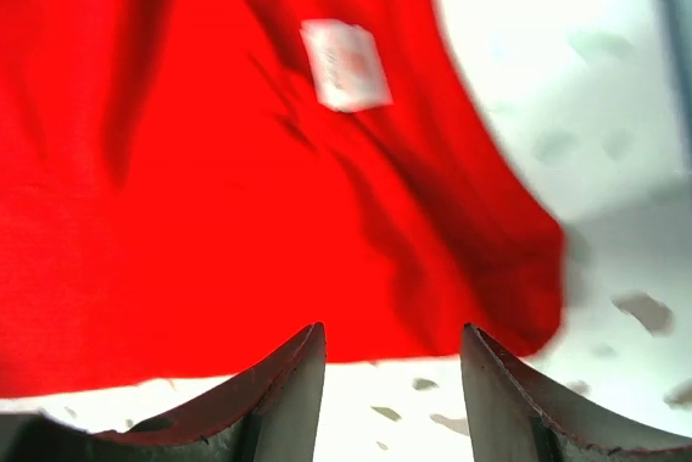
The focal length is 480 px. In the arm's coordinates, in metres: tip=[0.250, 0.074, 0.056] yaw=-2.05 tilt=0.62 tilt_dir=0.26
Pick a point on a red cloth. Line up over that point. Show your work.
Red cloth: pixel (193, 212)
Where the gripper would land: (442, 278)
Error right in the image ≈ -0.125 m
Error up in the image ≈ 0.011 m
Image right, in the arm's axes = (cos(yaw), sin(yaw)) = (cos(-2.05), sin(-2.05)) = (-0.461, -0.887)
Image up, in the arm's axes = (-sin(yaw), cos(yaw)) = (0.887, -0.461)
Move = error right * image right + error up * image up = -0.125 * (-0.461, -0.887) + 0.011 * (0.887, -0.461) = (0.067, 0.106) m
Target = tip + move = (0.250, 0.074) + (0.067, 0.106) = (0.317, 0.180) m
Distance to move = sqrt(0.067^2 + 0.106^2) = 0.125 m
Already lined up (within 0.02 m)? 0.125 >= 0.02, so no
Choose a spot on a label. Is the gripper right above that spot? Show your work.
Label: pixel (346, 67)
Where the gripper would land: (442, 278)
Error right in the image ≈ -0.036 m
Error up in the image ≈ 0.075 m
Image right, in the arm's axes = (cos(yaw), sin(yaw)) = (cos(-2.05), sin(-2.05)) = (-0.461, -0.887)
Image up, in the arm's axes = (-sin(yaw), cos(yaw)) = (0.887, -0.461)
Move = error right * image right + error up * image up = -0.036 * (-0.461, -0.887) + 0.075 * (0.887, -0.461) = (0.083, -0.003) m
Target = tip + move = (0.250, 0.074) + (0.083, -0.003) = (0.333, 0.071) m
Distance to move = sqrt(0.083^2 + (-0.003)^2) = 0.083 m
Lined up (within 0.02 m)? 0.083 >= 0.02, so no
